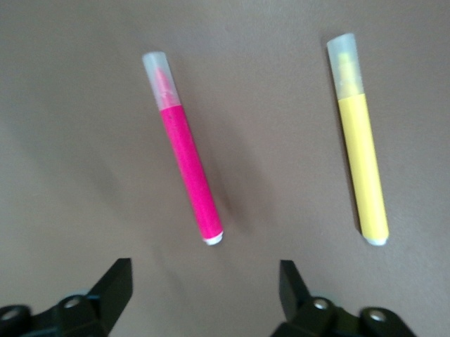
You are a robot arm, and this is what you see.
The longest side of the magenta pen is approximately 134 millimetres.
A grasp on the magenta pen requires a jaw opening of about 14 millimetres.
